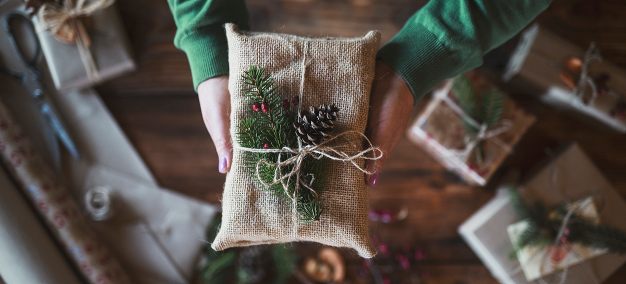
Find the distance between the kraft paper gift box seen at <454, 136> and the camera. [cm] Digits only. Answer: 67
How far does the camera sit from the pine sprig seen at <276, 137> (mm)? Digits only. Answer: 415
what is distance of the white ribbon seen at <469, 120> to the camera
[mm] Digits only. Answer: 654
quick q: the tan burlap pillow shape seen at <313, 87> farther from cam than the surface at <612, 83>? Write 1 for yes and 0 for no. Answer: 0
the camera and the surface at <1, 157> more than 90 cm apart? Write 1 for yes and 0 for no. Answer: 0
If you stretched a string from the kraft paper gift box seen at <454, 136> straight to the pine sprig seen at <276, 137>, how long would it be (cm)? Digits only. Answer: 36
